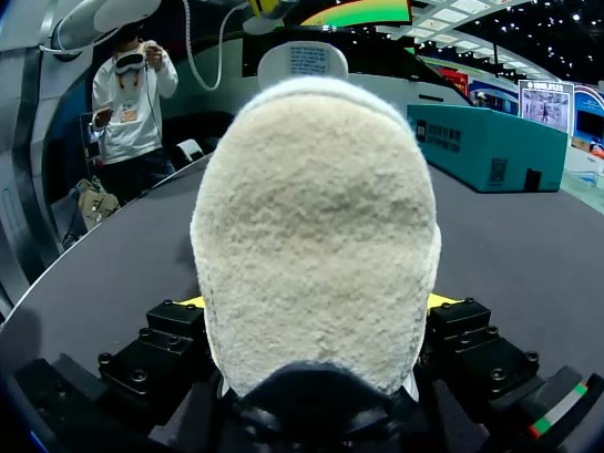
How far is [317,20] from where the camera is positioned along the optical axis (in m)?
2.651

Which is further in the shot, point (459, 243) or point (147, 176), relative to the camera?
point (147, 176)

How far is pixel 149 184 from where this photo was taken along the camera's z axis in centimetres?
102.1

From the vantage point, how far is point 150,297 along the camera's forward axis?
156mm

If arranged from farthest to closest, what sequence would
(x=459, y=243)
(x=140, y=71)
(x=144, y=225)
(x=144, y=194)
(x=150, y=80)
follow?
1. (x=150, y=80)
2. (x=140, y=71)
3. (x=144, y=194)
4. (x=144, y=225)
5. (x=459, y=243)

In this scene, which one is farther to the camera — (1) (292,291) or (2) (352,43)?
(2) (352,43)

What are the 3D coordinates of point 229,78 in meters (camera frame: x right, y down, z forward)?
(-0.824, -1.596, 2.115)

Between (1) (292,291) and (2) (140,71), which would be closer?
(1) (292,291)

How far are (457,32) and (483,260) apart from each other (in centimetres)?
641.4

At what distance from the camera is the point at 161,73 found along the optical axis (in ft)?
2.786

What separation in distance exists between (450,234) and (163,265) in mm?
288

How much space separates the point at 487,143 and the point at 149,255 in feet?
1.581

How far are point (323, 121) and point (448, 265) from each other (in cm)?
18.0

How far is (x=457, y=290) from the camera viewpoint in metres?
0.141

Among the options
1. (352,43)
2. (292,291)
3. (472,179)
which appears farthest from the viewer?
(352,43)

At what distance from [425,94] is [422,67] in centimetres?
35.1

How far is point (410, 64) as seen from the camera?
1.968 m

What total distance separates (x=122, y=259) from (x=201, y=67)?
281.5 cm

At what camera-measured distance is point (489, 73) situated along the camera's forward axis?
3.353m

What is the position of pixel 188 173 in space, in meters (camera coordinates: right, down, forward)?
(-0.278, -0.124, 0.517)

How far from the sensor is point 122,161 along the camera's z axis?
0.886 metres

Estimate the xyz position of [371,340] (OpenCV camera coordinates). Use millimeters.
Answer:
(17, 29, 53)

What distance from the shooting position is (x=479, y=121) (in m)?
0.271
